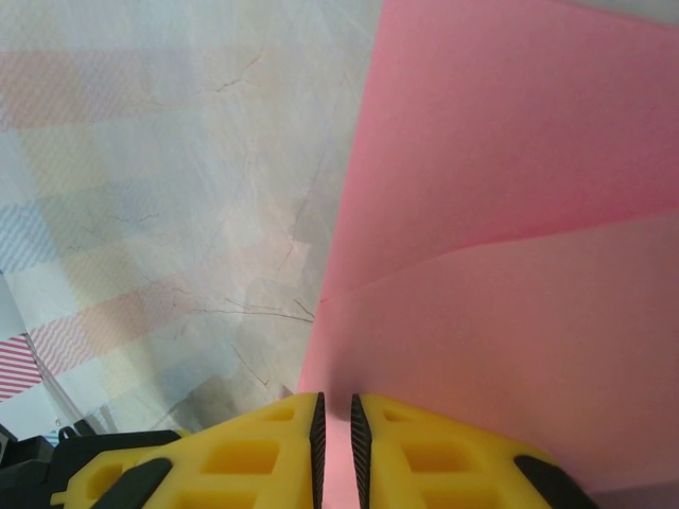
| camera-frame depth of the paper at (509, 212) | 55 mm |
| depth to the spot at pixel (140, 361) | 206 mm |
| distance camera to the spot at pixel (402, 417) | 77 mm |
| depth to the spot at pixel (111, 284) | 194 mm |
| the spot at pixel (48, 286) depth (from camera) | 312 mm |
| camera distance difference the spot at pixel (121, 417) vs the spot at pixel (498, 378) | 227 mm |
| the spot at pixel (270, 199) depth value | 90 mm |
